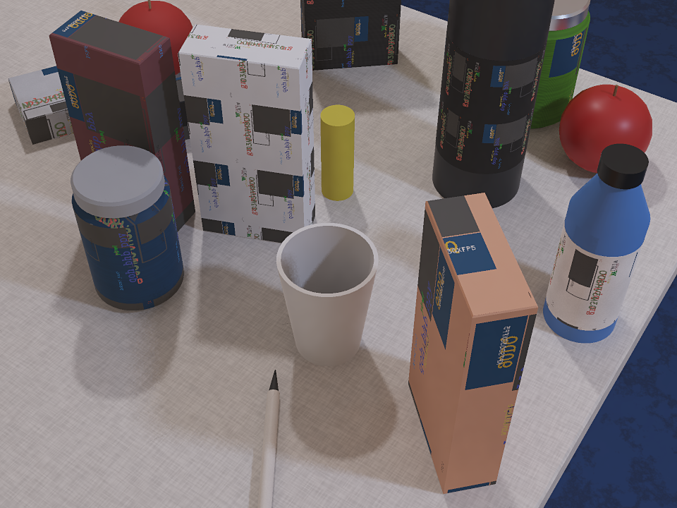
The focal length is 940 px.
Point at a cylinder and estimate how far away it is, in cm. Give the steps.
Pixel: (337, 152)
Edge pixels: (321, 153), (353, 153)
Size in the image = 353 - 321 = 32 px
True size ≈ 2.7 cm
Distance from the camera = focal length · true size / size in the image = 940 · 2.7 / 32 = 79.3 cm
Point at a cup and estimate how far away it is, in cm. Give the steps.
Pixel: (327, 271)
Edge pixels: (318, 223), (351, 358)
Size in the image = √((351 - 318)² + (358 - 223)²) = 139 px
True size ≈ 10.2 cm
Distance from the camera = focal length · true size / size in the image = 940 · 10.2 / 139 = 69.0 cm
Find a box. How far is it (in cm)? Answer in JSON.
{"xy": [124, 96], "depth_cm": 67.7}
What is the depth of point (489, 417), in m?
0.56
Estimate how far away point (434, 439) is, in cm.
61.3
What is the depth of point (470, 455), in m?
0.58
